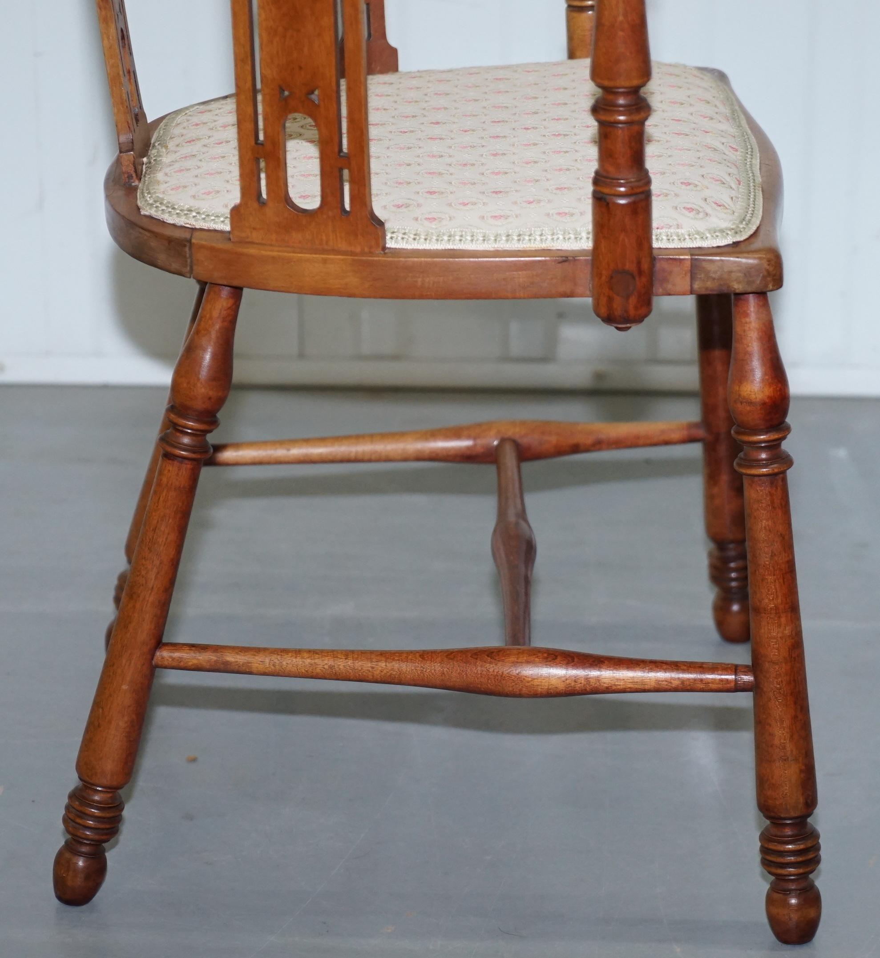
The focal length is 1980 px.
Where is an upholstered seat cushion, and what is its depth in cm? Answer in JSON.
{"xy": [488, 161], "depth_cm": 128.4}
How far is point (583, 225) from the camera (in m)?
1.205
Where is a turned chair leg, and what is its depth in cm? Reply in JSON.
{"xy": [773, 629], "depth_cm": 125.6}
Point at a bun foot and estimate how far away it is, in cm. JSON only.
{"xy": [792, 879], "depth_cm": 128.2}
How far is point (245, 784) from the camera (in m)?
1.482
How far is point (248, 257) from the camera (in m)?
1.222
